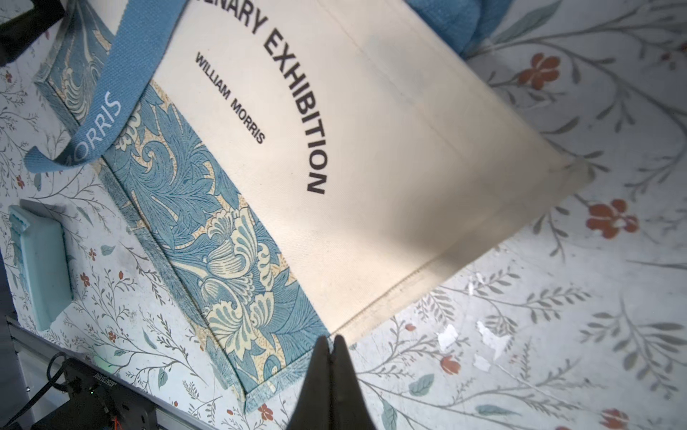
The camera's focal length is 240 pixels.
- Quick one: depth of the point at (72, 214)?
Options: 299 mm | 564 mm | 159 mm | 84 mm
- 299 mm
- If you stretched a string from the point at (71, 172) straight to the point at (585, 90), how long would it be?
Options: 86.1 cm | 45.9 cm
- 45.9 cm
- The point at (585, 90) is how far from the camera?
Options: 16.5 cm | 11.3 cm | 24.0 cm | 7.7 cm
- 11.3 cm
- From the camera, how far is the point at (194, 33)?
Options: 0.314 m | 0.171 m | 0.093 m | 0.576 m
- 0.171 m
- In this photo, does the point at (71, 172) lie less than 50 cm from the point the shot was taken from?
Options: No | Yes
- Yes
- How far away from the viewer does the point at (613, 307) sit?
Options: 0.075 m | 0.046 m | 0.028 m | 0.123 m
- 0.123 m
